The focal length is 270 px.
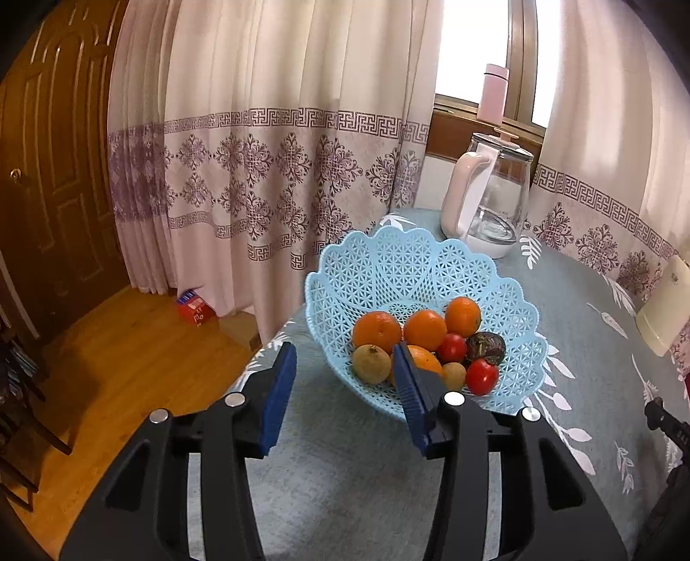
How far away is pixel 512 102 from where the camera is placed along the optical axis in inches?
19.37

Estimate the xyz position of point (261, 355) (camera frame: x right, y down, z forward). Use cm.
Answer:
(-6.8, 6.2, 21.2)

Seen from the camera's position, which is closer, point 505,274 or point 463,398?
point 463,398

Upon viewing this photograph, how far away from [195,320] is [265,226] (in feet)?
2.277

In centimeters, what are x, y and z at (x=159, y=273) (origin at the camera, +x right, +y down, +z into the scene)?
(-96.8, -4.6, 116.5)

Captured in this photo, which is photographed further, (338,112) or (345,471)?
(338,112)

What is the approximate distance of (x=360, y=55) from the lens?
0.434 metres

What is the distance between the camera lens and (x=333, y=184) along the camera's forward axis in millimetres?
637

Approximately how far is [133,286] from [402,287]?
1.592 meters

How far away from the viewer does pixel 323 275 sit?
22.0 centimetres

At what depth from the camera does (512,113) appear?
0.510 m

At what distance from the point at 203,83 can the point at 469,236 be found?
95.4 cm

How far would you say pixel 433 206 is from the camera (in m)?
0.635

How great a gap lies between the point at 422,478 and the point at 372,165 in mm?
589

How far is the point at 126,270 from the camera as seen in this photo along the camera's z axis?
1.233 m

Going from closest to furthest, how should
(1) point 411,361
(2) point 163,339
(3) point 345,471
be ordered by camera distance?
(1) point 411,361
(3) point 345,471
(2) point 163,339

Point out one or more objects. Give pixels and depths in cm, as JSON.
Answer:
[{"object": "oranges", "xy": [425, 330], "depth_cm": 20.1}, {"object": "brownish-green fruit", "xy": [372, 364], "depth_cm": 17.5}, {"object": "table", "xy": [345, 483], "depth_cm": 13.1}, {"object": "blue basket", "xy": [384, 263], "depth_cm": 27.8}]

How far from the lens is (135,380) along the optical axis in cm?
82.9
